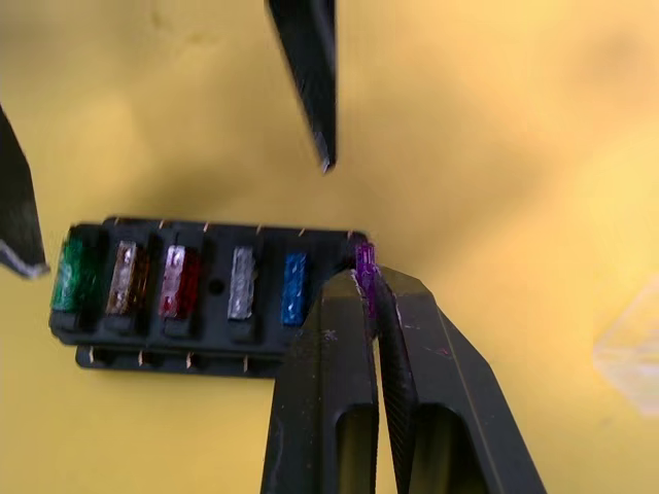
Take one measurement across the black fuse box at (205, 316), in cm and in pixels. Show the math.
Real size ≈ 5.0 cm
Opposite edges: (202, 374), (211, 224)
Apparent size = √((211 − 202)² + (374 − 224)²) = 150 px
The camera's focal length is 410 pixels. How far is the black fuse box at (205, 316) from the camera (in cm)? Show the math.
Distance = focal length × real size / apparent size = 410 × 5.0 / 150 = 13.7 cm
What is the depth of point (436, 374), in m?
0.06
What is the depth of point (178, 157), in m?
0.16
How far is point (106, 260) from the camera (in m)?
0.13
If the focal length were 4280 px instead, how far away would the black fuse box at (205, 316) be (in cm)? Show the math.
Distance = focal length × real size / apparent size = 4280 × 5.0 / 150 = 142.7 cm
